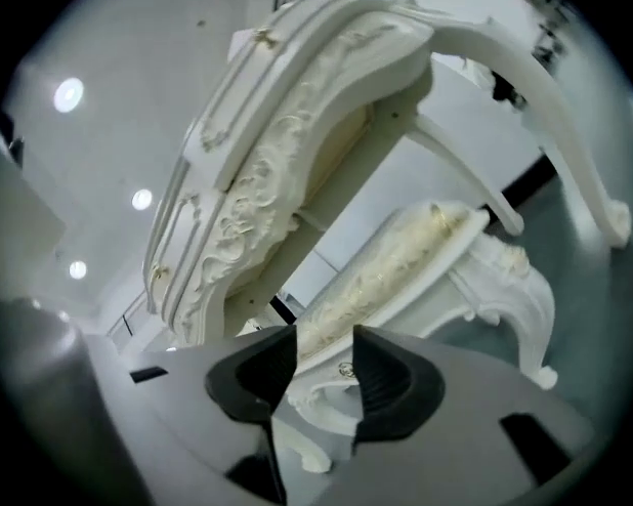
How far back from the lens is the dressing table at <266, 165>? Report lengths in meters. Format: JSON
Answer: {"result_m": 0.149}
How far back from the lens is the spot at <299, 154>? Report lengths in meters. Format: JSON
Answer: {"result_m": 0.144}
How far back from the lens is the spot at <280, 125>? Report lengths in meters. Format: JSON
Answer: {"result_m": 0.135}
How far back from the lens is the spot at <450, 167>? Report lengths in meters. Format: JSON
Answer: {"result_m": 0.396}
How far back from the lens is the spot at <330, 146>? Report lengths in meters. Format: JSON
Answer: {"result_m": 0.331}
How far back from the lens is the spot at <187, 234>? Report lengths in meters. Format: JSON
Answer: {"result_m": 0.203}
